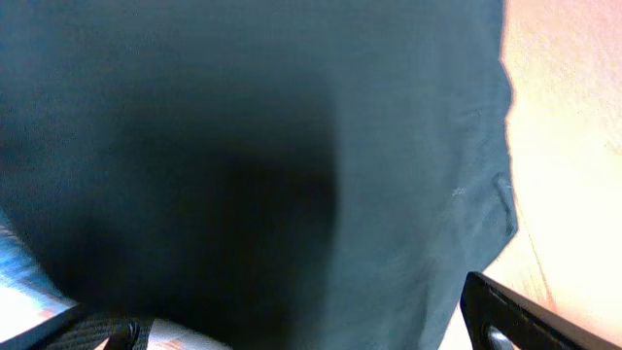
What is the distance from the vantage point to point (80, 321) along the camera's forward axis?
0.066 metres

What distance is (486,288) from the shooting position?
8.3 cm

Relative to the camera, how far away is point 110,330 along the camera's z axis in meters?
0.077

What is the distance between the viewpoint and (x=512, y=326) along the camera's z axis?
2.88 inches

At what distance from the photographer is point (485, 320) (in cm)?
8.4
